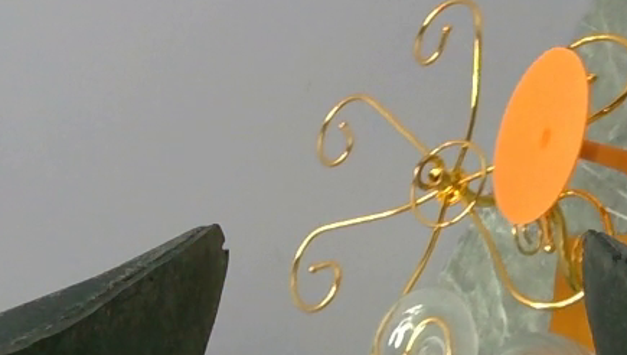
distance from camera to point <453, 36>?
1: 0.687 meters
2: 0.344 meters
1
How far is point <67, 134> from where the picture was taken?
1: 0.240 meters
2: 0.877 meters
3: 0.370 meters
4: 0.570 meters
4
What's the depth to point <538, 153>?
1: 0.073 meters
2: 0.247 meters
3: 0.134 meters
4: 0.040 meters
2
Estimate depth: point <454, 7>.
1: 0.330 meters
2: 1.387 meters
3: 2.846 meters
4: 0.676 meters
4
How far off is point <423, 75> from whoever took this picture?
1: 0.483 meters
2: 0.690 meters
2
